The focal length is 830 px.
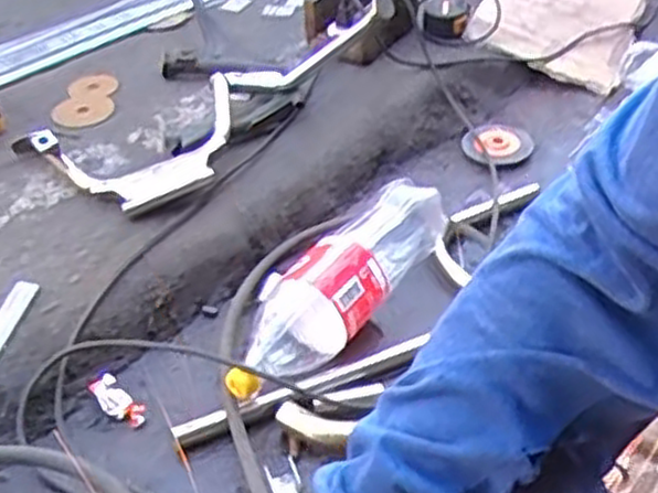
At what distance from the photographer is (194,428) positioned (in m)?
0.783

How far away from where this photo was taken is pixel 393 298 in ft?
3.040

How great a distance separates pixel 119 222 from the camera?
3.127ft

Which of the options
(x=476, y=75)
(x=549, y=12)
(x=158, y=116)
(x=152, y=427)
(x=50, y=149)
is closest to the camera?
(x=152, y=427)

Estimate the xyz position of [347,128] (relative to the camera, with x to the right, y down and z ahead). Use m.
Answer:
(0.025, -0.163, 1.144)

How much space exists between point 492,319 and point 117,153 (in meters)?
0.766

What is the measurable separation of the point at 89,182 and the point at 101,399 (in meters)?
0.284

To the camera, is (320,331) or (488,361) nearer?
(488,361)

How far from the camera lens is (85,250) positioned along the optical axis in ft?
3.013

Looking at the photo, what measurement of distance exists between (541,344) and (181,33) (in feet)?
3.613

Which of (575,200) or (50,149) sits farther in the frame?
(50,149)

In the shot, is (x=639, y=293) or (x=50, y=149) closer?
(x=639, y=293)

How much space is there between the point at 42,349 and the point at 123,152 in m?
0.337

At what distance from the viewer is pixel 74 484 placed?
2.439 feet

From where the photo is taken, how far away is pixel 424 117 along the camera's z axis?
46.79 inches

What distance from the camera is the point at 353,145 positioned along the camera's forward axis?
111.5cm

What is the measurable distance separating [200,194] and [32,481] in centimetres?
36.9

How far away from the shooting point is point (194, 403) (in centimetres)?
81.8

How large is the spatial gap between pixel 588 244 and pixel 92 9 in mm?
1231

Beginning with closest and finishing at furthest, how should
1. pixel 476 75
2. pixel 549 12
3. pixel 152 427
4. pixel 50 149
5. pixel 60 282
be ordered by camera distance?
pixel 152 427, pixel 60 282, pixel 50 149, pixel 476 75, pixel 549 12

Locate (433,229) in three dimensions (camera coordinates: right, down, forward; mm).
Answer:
(121, -19, 968)

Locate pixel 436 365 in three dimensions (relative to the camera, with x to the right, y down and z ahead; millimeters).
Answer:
(55, 60, 427)

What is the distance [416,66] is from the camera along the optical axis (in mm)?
1263
